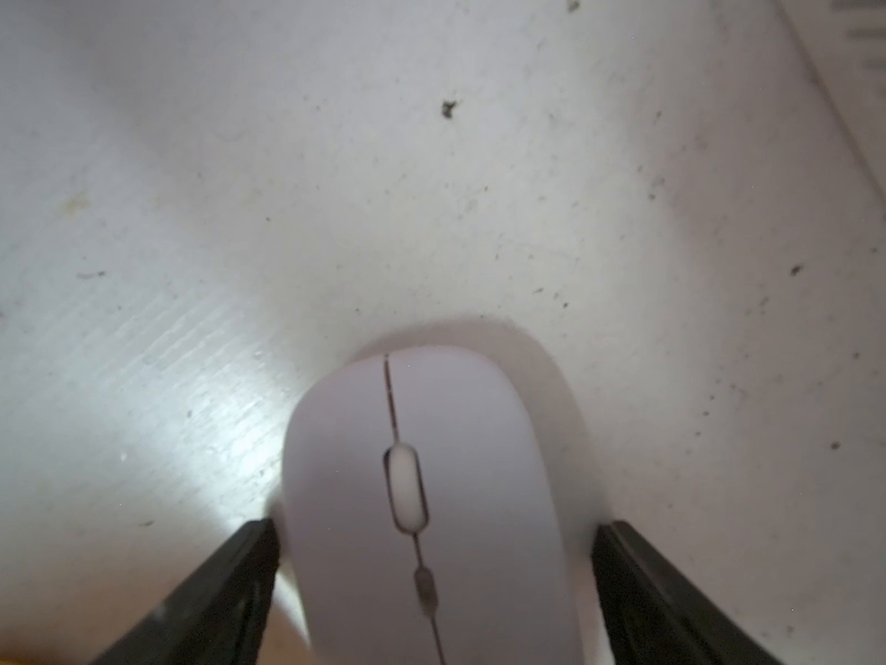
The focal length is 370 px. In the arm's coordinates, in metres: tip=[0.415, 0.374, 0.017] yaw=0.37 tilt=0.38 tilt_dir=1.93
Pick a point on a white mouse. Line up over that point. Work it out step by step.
White mouse: pixel (425, 546)
Where the gripper would land: (447, 544)
Offset right in the image: about -0.005 m
Offset up in the image: about 0.010 m
Image right, in the arm's axes = (cos(yaw), sin(yaw)) = (cos(0.37), sin(0.37)) = (0.932, 0.362)
Image up, in the arm's axes = (-sin(yaw), cos(yaw)) = (-0.362, 0.932)
Move = offset right * image right + offset up * image up = -0.005 * (0.932, 0.362) + 0.010 * (-0.362, 0.932) = (-0.008, 0.008) m
New position = tip + move = (0.415, 0.374) + (-0.008, 0.008) = (0.407, 0.382) m
Distance to move = sqrt((-0.008)^2 + 0.008^2) = 0.011 m
Already lined up (within 0.02 m)? 0.011 < 0.02, so yes
